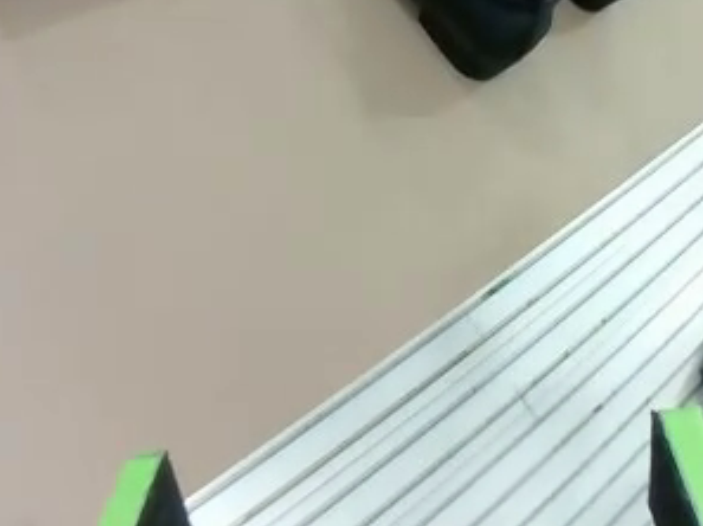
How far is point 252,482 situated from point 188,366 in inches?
6.70

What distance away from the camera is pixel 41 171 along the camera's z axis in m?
0.510

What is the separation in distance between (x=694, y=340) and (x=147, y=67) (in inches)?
24.19

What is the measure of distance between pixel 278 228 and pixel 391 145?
11.2cm

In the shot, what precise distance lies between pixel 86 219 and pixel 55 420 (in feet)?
0.408

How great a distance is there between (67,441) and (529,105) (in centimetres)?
43.4

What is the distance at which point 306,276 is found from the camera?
0.559 meters

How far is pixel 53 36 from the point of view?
535mm

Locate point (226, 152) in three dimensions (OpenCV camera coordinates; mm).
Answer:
(-83, -72, 563)

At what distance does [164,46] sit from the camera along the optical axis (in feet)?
1.856

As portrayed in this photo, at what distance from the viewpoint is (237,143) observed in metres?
0.567

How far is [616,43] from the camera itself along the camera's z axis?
0.740m

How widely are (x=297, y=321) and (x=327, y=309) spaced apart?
24 mm

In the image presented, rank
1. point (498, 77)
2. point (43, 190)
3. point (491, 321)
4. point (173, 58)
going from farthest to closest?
point (491, 321)
point (498, 77)
point (173, 58)
point (43, 190)

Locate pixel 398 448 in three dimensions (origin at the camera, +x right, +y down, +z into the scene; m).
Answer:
(0.038, 0.153, 0.696)

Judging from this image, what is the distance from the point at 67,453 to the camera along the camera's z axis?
0.470 m

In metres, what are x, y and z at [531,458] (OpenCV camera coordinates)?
(0.158, 0.175, 0.741)

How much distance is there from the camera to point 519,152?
0.658 metres

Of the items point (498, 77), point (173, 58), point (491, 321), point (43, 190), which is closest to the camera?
point (43, 190)

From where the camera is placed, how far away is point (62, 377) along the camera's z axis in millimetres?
481

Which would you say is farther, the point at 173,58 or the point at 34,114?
the point at 173,58

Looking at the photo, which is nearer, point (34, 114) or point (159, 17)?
point (34, 114)
